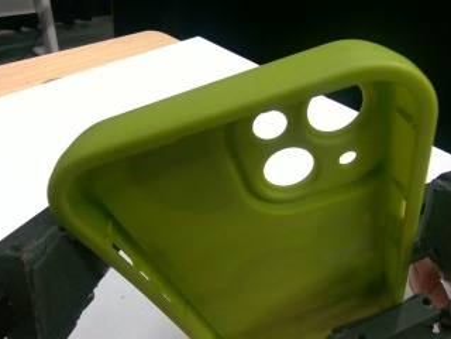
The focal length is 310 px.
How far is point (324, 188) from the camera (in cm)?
9.3
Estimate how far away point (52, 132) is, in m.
0.288
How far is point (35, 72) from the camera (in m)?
0.387
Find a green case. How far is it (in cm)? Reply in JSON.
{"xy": [262, 259], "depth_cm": 9.3}
